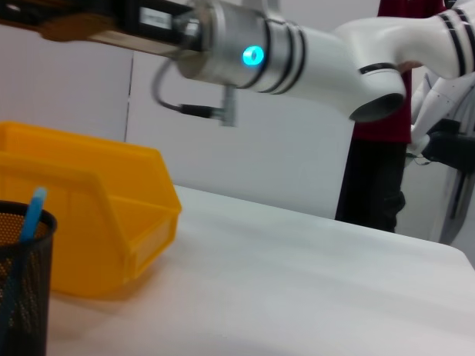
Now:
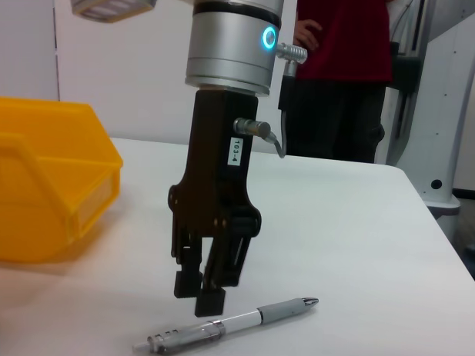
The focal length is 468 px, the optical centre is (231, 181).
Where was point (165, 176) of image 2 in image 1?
[219, 228]
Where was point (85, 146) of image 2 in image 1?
[149, 189]
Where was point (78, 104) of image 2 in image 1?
[149, 149]
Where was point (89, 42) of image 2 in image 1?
[161, 93]
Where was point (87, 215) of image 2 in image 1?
[144, 257]
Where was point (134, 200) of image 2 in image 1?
[186, 247]
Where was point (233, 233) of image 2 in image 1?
moved
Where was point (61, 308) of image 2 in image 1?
[108, 348]
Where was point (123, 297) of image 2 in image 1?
[170, 345]
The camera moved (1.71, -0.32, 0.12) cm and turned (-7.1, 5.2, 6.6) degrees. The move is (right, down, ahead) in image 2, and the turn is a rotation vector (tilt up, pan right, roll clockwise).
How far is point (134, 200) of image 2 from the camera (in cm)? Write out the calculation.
Match in image 1: (186, 247)
Lens distortion: small
Without the rotation = (186, 247) rotated by (7.1, -5.2, -6.6) degrees = (148, 196)
Parallax in x = 148 - 134 = 14 px
Pixels from centre = 148 - 231 = -83 px
Depth = (focal length × move right - pixels from centre × move ahead) / parallax = (468 × 1.71 - (-83) × 0.12) / 14 = (800.28 - (-9.96)) / 14 = 810.24 / 14 = 57.9 cm
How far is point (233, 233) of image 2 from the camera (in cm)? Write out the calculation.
Match in image 1: it moved, so can't triangulate
Depth by eye ≈ 27.3 cm
